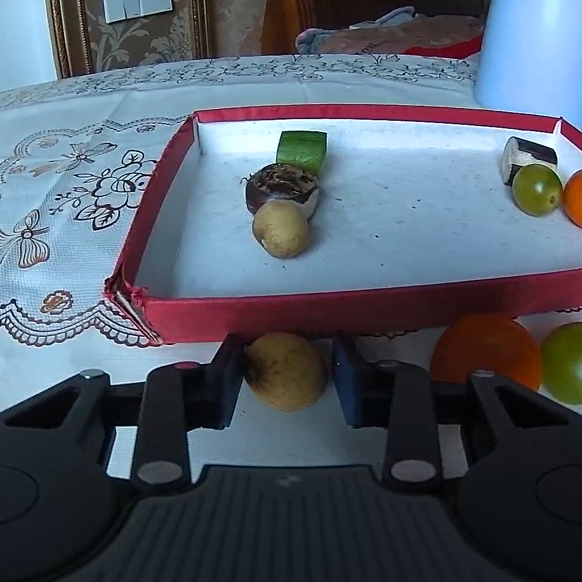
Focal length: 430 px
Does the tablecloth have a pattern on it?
Yes, the tablecloth has a pattern on it.

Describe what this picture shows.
A black gripper is around a round tan item on a table with a patterned white cloth, in front of a shallow red-edged box holding several pieces of produce, with more produce to the right.

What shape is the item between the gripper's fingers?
It is roughly round, like a ball.

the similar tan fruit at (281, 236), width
about 2.6 cm

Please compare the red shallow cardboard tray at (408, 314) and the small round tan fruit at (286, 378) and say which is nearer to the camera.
the small round tan fruit

